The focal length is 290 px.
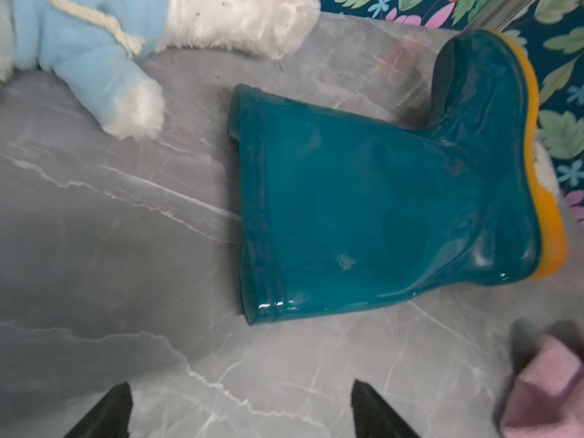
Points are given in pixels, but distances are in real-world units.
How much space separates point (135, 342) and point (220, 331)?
0.050 metres

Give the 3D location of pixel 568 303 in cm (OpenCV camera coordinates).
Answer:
(29.3, 8.7, 35.5)

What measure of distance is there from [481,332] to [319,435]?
18.1 cm

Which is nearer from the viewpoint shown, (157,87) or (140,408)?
(140,408)

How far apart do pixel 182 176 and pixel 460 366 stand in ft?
0.861

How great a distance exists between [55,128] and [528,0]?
2.098 ft

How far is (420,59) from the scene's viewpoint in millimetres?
442

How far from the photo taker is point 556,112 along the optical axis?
0.500 meters

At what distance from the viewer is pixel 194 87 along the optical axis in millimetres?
237

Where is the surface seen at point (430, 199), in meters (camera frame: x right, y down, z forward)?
(0.108, -0.014, 0.251)

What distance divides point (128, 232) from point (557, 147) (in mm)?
604

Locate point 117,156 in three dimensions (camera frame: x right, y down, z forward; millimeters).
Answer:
(-121, -41, 187)

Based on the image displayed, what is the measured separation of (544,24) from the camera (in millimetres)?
498

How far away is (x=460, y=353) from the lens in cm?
25.8

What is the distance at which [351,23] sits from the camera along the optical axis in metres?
0.396

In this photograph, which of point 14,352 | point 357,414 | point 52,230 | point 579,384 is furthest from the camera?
point 579,384

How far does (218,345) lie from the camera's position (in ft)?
0.567

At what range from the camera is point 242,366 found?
17.5 centimetres

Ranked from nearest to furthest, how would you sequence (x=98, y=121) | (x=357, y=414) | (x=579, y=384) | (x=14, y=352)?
(x=357, y=414) < (x=14, y=352) < (x=98, y=121) < (x=579, y=384)

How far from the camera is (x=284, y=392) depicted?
0.181 meters

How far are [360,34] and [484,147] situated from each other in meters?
0.212

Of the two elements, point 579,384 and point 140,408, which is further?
point 579,384
